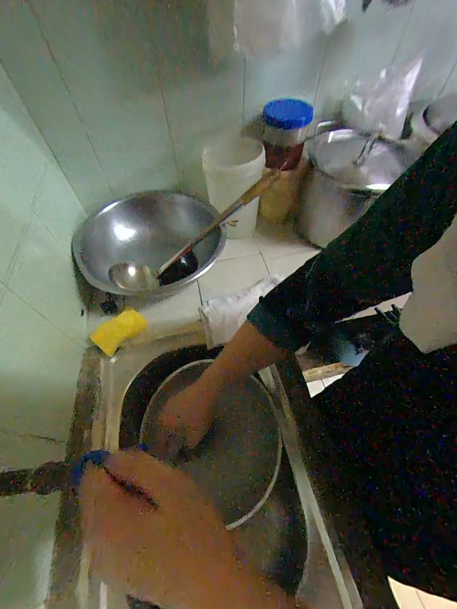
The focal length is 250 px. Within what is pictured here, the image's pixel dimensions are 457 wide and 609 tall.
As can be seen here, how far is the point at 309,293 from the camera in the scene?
1.272 ft

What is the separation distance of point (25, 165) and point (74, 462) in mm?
663

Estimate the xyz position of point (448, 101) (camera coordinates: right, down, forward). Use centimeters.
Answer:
(57.1, -52.6, 65.0)

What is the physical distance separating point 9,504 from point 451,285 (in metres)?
0.607

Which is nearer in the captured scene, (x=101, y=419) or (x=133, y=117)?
(x=101, y=419)

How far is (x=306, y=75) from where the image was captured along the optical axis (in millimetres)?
554

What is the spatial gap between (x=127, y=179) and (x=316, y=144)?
1.701ft

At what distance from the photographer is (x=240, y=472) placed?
467mm

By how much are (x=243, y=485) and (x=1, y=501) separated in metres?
0.374

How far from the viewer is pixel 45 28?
45.8 centimetres

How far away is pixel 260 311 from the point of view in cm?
42.1

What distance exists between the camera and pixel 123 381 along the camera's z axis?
0.543 meters

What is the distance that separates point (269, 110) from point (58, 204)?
597 millimetres

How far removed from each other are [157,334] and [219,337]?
0.480 feet

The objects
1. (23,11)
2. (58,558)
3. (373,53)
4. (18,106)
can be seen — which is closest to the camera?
(58,558)

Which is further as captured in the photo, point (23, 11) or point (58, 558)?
point (23, 11)

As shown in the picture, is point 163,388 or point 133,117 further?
point 133,117

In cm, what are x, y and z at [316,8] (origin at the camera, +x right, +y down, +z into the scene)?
(12.7, -42.8, 36.2)

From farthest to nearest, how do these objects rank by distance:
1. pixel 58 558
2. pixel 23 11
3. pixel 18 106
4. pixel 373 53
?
1. pixel 373 53
2. pixel 18 106
3. pixel 23 11
4. pixel 58 558

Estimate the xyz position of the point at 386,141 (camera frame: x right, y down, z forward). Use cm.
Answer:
(42.3, -43.5, 66.9)

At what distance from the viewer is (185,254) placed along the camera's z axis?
1.988 feet

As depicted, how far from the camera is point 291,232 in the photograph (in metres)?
0.731

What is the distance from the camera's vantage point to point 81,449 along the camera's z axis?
45.4 cm
